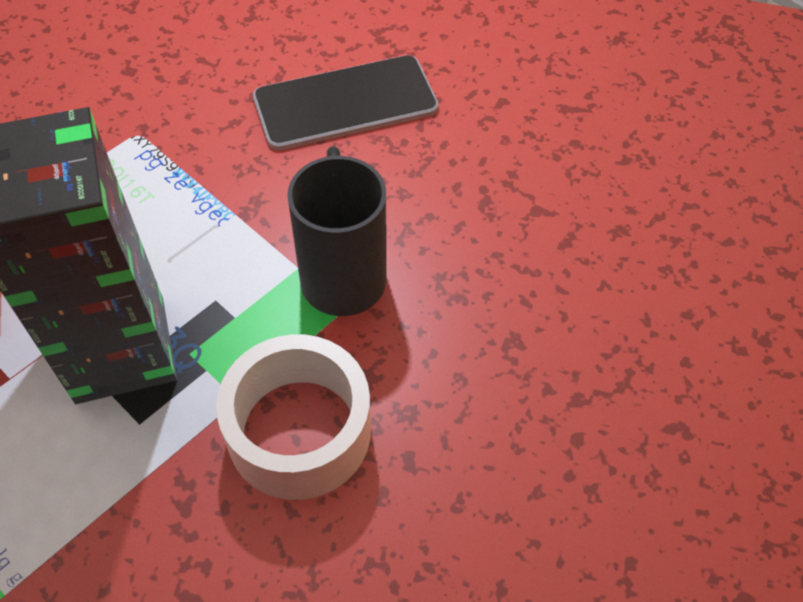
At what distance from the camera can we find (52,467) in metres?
0.599

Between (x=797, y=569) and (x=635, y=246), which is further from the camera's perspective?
(x=635, y=246)

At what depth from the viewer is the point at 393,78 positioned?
79.1 cm

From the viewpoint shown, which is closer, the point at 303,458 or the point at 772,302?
the point at 303,458

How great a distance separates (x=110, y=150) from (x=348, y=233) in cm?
28.1

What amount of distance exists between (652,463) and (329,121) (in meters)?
0.383

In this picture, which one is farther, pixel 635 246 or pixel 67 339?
pixel 635 246

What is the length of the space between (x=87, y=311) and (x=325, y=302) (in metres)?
0.175

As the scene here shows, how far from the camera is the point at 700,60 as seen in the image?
0.821 meters

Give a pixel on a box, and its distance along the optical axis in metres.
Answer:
(78, 259), 0.499 metres

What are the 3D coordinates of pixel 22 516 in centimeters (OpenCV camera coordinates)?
(-24.5, 14.0, 58.0)

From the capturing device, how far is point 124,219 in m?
0.546

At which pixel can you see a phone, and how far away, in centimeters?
(344, 102), 77.5 centimeters

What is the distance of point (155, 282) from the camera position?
0.643 metres

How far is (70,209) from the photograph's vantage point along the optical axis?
465mm

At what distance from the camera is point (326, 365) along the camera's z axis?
60.4 cm

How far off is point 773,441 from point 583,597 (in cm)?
17.8

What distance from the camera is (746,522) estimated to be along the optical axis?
586mm

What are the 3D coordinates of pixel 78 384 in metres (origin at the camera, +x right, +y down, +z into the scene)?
(-0.217, 0.056, 0.603)
